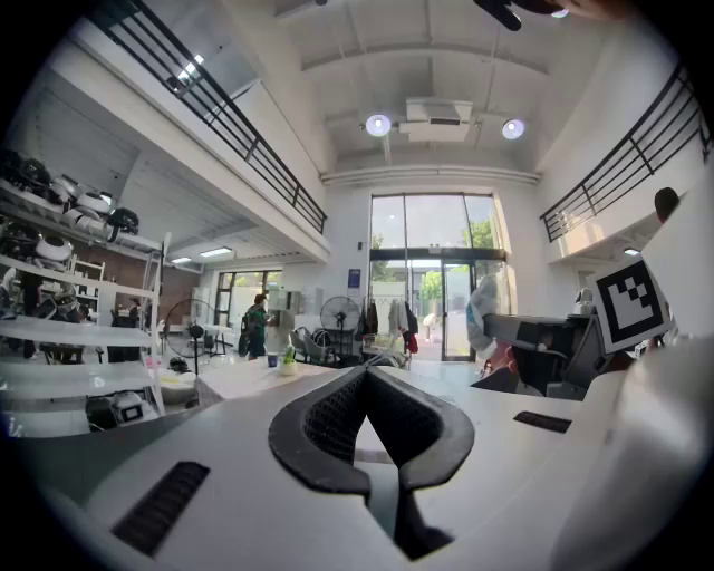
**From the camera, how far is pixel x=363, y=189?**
About 3.105 m.

